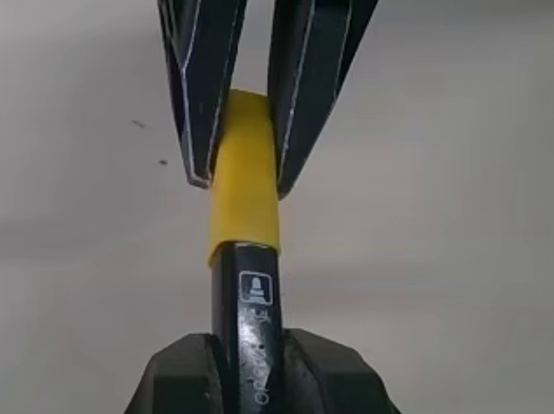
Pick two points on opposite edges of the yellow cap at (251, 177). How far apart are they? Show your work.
Real span: about 1.0 cm
Opposite edges: (214, 177), (275, 177)
Span in the image = 275 - 214 = 61 px
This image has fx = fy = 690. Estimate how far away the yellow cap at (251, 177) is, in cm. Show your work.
Depth = focal length * real span / span in the image = 690 * 1.0 / 61 = 11.3 cm
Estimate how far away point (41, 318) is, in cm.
16.5
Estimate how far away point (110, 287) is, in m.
0.169
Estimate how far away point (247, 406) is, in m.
0.086
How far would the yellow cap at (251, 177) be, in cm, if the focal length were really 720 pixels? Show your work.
Depth = focal length * real span / span in the image = 720 * 1.0 / 61 = 11.8 cm
